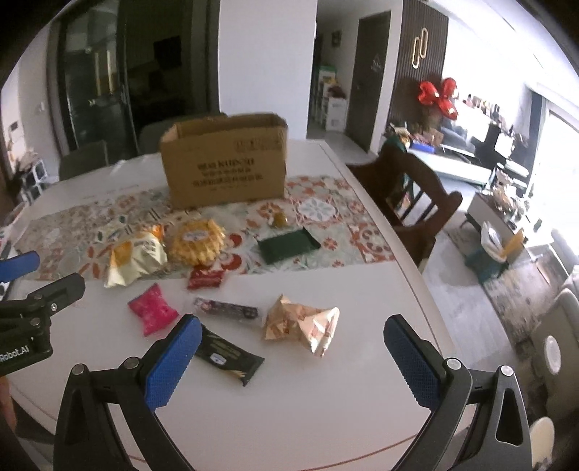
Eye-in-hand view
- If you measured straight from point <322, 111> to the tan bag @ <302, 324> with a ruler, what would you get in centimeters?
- 391.3 centimetres
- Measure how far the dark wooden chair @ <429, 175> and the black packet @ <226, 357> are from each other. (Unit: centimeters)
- 60.6 centimetres
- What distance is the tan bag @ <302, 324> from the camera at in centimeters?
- 22.5 centimetres
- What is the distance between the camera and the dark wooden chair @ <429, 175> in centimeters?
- 49.3 centimetres
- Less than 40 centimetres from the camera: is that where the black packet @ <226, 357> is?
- yes
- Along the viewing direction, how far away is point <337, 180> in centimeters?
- 52.6 centimetres
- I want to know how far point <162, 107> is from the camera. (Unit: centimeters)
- 227.7 centimetres
